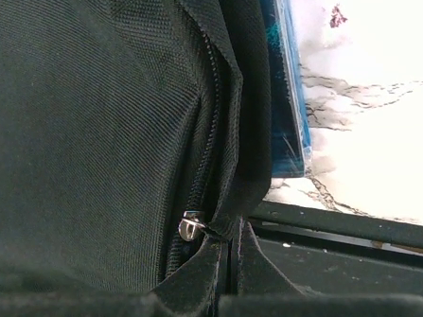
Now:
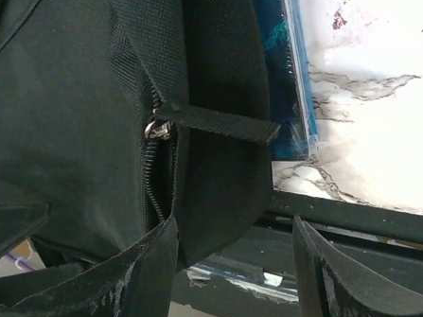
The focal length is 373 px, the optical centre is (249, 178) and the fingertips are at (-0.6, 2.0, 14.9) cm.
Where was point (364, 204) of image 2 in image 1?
[362, 215]
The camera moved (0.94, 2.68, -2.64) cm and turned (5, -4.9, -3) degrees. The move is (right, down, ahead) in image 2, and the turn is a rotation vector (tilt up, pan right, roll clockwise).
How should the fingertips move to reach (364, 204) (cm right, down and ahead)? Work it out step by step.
Same point in image 1: (362, 215)
Lens distortion: small
Corrected for the turn = (362, 215) rotated by (-5, 4.9, 3) degrees = (397, 257)
Parallax in y = 257 − 204 = 53 px
Pixels from centre = 257 − 178 = 79 px
Depth = (focal length × move down − pixels from centre × move ahead) ÷ parallax = (373 × 2.68 − 79 × (-2.64)) ÷ 53 = (999.64 − (-208.56)) ÷ 53 = 1208.2 ÷ 53 = 22.8 cm
Right of the camera = (x − centre x) × depth ÷ focal length = (364 − 249) × 22.8 ÷ 373 = 7.0 cm
Down from the camera = (y − centre y) × depth ÷ focal length = (204 − 178) × 22.8 ÷ 373 = 1.6 cm
Offset = (right, down, depth) − fingertips = (7.0, 1.6, 22.8) − (-0.6, 2.0, 14.9) = (7.6, -0.4, 7.9) cm
Between the fingers? no
